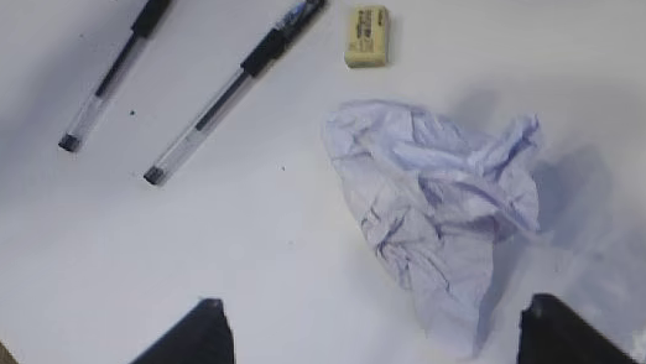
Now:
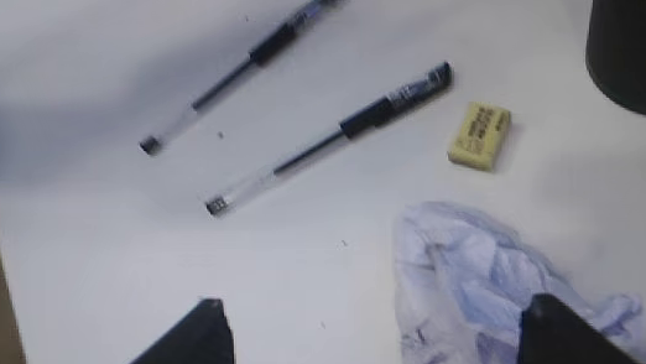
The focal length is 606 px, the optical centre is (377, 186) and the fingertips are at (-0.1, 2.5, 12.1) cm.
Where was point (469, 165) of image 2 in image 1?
[366, 64]
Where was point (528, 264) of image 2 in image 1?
[442, 123]
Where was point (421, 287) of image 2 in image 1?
[362, 173]
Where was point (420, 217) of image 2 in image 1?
[340, 114]
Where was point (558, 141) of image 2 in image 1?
[433, 21]
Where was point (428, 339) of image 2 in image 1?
[382, 214]
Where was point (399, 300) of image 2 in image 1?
[347, 192]
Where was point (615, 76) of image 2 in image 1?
out of view
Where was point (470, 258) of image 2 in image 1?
[393, 130]
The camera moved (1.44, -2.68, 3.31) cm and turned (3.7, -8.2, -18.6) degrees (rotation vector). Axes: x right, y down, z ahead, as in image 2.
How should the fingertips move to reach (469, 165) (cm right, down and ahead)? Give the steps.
Match in image 1: (366, 64)
Lens distortion: small
Without the rotation = (366, 64) rotated by (-3.7, 8.2, 18.6) degrees = (485, 119)
Parallax in y = 119 - 165 = -46 px
Pixels from centre = 119 - 186 = -67 px
Depth = (focal length * move down - pixels from centre * move ahead) / parallax = (606 * (-2.68) - (-67) * 3.31) / (-46) = (-1624.08 - (-221.77)) / (-46) = -1402.31 / (-46) = 30.5 cm
Right of the camera = (x - centre x) * depth / focal length = (469 - 377) * 30.5 / 606 = 4.6 cm
Down from the camera = (y - centre y) * depth / focal length = (165 - 186) * 30.5 / 606 = -1.1 cm
Offset = (right, down, depth) - fingertips = (4.6, -1.1, 30.5) - (-0.1, 2.5, 12.1) = (4.7, -3.6, 18.4) cm
Between the fingers? no
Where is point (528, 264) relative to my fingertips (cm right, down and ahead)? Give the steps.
Match in image 1: (442, 123)
Lens distortion: small
Without the rotation = (442, 123) rotated by (-3.7, 8.2, 18.6) degrees = (541, 199)
Parallax in y = 199 - 264 = -65 px
Pixels from centre = 199 - 186 = 13 px
Depth = (focal length * move down - pixels from centre * move ahead) / parallax = (606 * (-2.68) - 13 * 3.31) / (-65) = (-1624.08 - 43.03) / (-65) = -1667.11 / (-65) = 25.6 cm
Right of the camera = (x - centre x) * depth / focal length = (528 - 377) * 25.6 / 606 = 6.4 cm
Down from the camera = (y - centre y) * depth / focal length = (264 - 186) * 25.6 / 606 = 3.3 cm
Offset = (right, down, depth) - fingertips = (6.4, 3.3, 25.6) - (-0.1, 2.5, 12.1) = (6.5, 0.8, 13.5) cm
Between the fingers? no
